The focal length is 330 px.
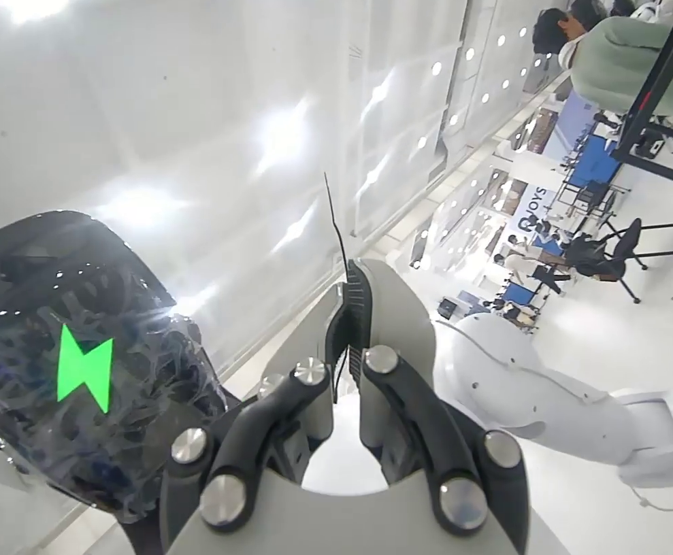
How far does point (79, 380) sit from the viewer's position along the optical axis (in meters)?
0.20

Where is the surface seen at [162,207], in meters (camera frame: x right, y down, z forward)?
(-1.733, -0.718, 3.239)

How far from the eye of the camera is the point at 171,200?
128.25 inches

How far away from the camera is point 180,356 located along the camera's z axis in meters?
0.24

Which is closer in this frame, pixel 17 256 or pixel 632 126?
pixel 17 256

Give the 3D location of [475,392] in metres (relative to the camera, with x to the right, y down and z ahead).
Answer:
(0.132, 0.106, 0.298)

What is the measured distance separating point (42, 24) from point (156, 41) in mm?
819

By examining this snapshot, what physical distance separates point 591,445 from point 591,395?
5.8 cm

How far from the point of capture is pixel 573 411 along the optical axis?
0.34 metres

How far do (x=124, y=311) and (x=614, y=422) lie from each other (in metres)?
0.51

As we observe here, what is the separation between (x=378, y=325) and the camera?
0.10 meters

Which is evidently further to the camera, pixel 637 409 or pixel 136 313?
pixel 637 409

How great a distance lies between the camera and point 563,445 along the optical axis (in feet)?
1.15

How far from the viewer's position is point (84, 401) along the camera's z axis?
19.5cm

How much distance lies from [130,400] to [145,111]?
342.2cm

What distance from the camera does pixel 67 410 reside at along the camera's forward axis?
19.1 cm
